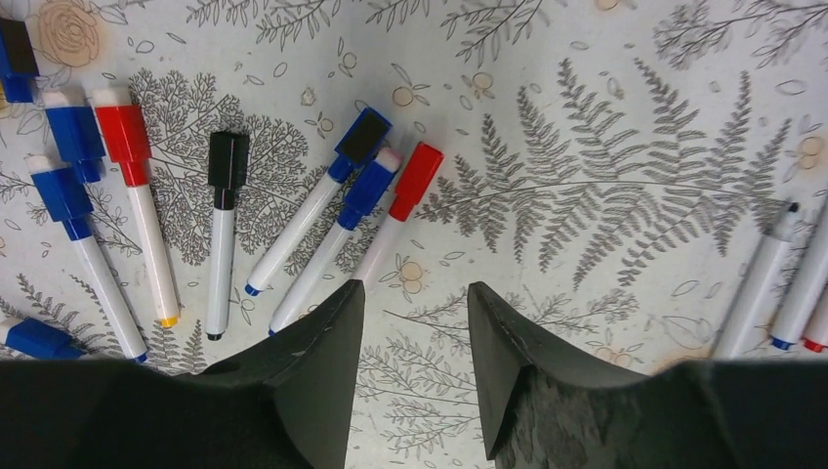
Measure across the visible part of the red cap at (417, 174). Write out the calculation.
Physical span ≈ 3.5 cm
Edge pixels: (395, 218), (432, 147)
Span in the image = √((432 − 395)² + (218 − 147)²) = 80 px
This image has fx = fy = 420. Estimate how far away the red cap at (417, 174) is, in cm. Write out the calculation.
Depth = focal length × physical span ÷ span in the image = 420 × 3.5 ÷ 80 = 18.4 cm
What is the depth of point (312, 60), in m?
0.177
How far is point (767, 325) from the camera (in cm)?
20.0
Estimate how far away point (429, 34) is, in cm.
17.1
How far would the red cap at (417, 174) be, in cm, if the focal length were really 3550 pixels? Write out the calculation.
Depth = focal length × physical span ÷ span in the image = 3550 × 3.5 ÷ 80 = 155.3 cm
